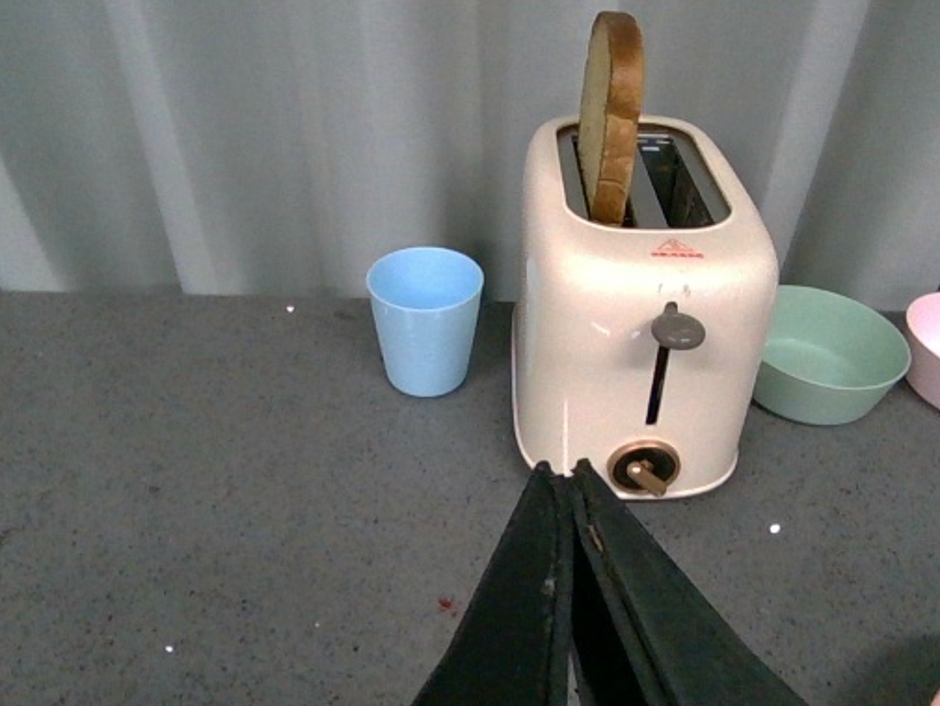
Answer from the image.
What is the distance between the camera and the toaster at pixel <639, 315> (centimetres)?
35.5 centimetres
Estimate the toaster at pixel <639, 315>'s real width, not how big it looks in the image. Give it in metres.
0.127 metres
